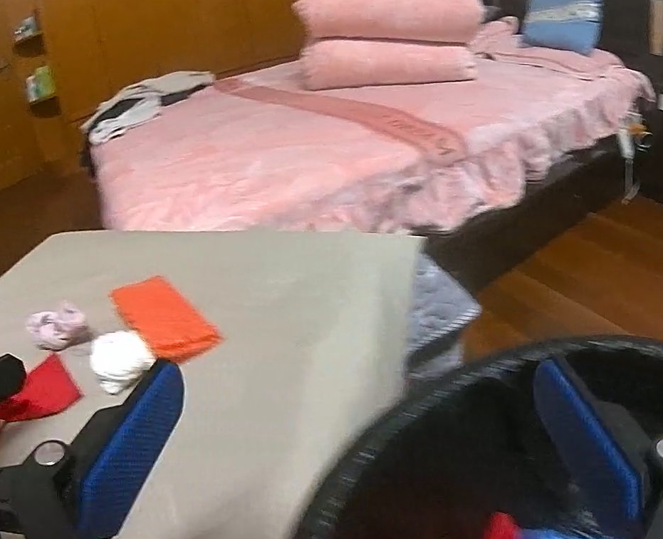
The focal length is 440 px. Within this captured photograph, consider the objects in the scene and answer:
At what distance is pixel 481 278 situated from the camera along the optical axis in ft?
3.60

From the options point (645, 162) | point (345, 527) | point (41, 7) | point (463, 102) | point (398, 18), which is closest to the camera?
point (345, 527)

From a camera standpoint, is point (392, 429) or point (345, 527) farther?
point (392, 429)

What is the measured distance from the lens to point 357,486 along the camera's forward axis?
23.1 centimetres

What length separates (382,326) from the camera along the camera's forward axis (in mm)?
376

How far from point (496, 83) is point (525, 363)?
4.023ft

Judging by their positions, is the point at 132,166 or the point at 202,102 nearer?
the point at 132,166

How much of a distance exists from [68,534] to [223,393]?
28.1cm

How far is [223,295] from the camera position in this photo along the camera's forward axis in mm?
433

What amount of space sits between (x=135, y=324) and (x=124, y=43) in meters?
3.06

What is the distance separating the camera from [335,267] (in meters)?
0.45

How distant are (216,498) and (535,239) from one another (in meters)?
1.18

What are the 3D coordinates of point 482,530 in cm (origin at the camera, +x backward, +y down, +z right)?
(-28.0, 20.4, 11.2)

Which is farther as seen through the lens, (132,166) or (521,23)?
(521,23)

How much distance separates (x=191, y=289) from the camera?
450mm

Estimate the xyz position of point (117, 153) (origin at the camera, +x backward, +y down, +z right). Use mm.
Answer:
(-1145, -326, -632)

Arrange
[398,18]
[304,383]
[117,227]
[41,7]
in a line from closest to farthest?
[304,383] < [117,227] < [398,18] < [41,7]

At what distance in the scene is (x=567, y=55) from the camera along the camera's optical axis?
137.3 centimetres

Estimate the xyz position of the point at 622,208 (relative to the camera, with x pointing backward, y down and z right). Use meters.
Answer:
(-1.347, -0.207, 1.072)

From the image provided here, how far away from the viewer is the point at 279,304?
40.8 cm

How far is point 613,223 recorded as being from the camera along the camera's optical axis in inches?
50.30

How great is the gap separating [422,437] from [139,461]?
0.21 meters

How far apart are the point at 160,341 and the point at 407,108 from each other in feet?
3.10
